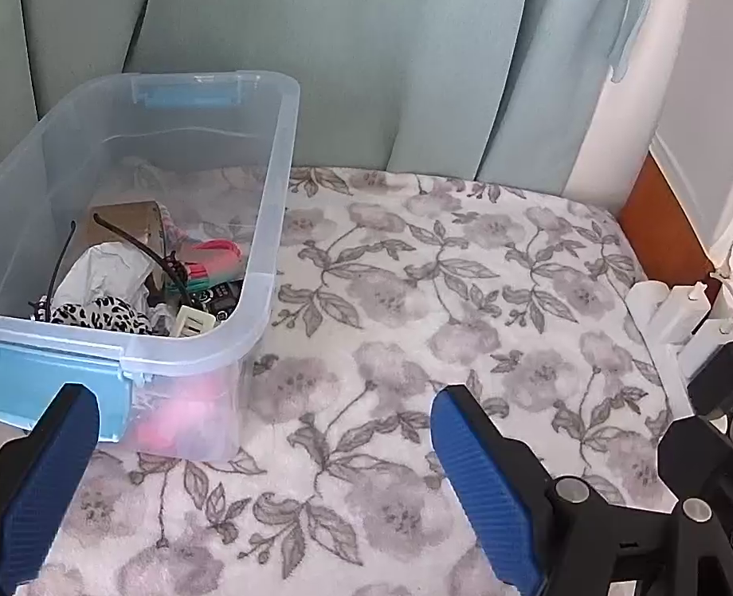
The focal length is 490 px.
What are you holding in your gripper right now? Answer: I'm not holding anything; my gripper is open and empty.
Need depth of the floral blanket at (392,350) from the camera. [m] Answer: 0.395
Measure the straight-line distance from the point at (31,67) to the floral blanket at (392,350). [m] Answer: 0.414
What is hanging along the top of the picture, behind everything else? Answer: It is a pale green-blue curtain.
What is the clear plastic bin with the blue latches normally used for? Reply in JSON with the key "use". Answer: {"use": "storing and carrying household items"}
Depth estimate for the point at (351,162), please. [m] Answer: 0.547
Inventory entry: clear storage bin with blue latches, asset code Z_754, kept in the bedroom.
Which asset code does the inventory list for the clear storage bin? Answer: The inventory lists the clear storage bin under asset code Z_754.
